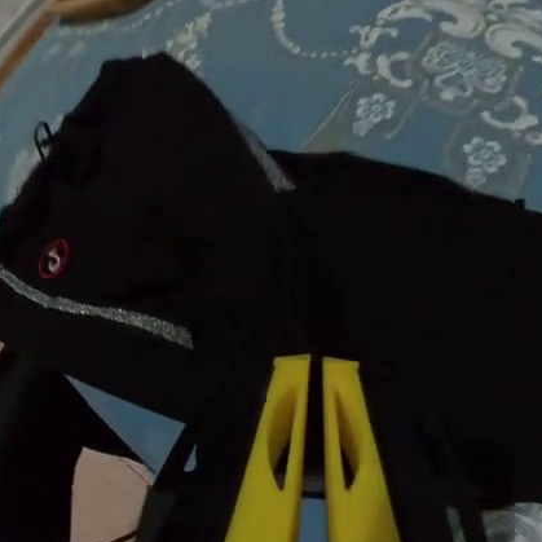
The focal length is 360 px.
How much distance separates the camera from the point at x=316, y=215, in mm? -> Roughly 266mm.
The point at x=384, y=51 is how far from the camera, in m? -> Depth: 0.318m.
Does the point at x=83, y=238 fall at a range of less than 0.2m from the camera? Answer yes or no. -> No
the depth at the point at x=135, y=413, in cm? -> I'd say 26.5cm.
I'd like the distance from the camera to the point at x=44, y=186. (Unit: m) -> Around 0.380m.
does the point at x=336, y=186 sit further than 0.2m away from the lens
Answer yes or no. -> Yes
